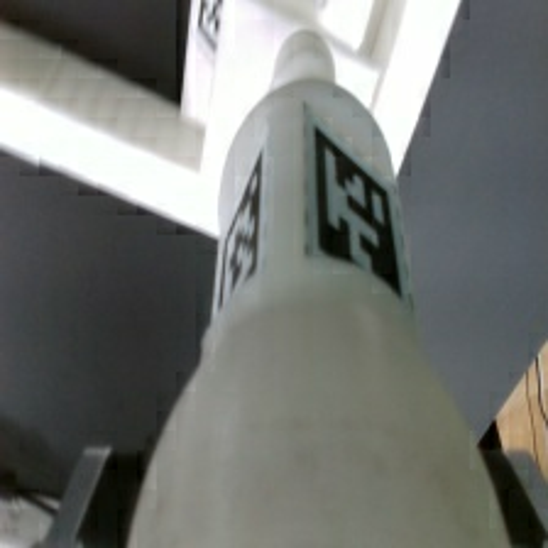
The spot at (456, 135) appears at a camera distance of 222 millimeters.
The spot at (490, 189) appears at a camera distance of 236 millimeters.
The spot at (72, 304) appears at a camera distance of 283 millimeters.
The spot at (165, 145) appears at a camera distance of 207 millimeters.
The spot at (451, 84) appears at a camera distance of 209 millimeters.
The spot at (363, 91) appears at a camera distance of 145 millimeters.
